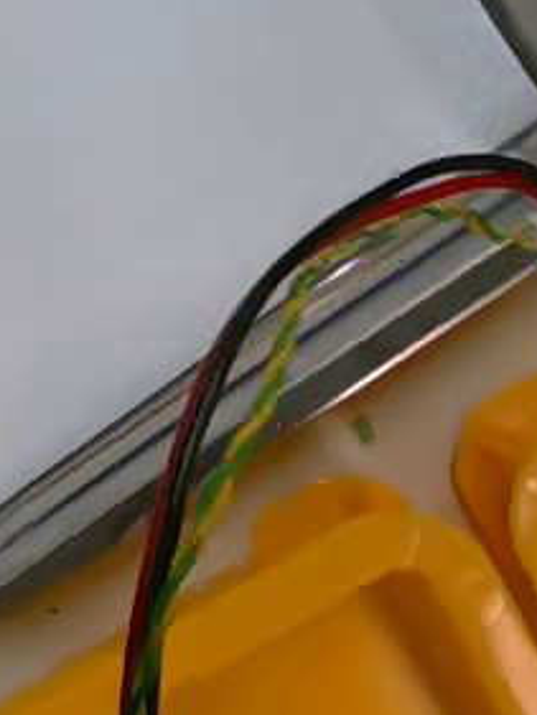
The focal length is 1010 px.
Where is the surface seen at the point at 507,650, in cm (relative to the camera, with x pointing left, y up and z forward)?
(-5.8, -7.2, 25.0)

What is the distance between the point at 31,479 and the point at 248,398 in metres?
0.070

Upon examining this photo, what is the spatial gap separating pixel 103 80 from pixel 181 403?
0.094m

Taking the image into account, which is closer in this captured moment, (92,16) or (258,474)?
(92,16)

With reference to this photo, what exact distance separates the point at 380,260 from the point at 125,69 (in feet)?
0.293

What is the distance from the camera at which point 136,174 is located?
11.29 inches

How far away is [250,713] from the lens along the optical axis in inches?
12.36

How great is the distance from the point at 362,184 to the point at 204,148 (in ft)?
0.151

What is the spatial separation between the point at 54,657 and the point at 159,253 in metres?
0.130

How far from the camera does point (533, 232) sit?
0.905 feet

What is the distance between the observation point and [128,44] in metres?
0.282

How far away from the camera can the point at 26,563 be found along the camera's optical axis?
269 millimetres

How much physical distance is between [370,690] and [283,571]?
3.91 inches

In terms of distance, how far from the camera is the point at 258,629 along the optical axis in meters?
0.242

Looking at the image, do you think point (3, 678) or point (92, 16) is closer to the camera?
point (92, 16)

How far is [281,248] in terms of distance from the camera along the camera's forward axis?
295mm

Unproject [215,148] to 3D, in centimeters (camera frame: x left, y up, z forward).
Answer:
(1.6, 5.9, 28.9)

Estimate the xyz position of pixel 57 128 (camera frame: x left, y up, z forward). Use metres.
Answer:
(0.060, 0.064, 0.282)

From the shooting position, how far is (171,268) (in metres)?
0.291

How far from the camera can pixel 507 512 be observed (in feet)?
0.821
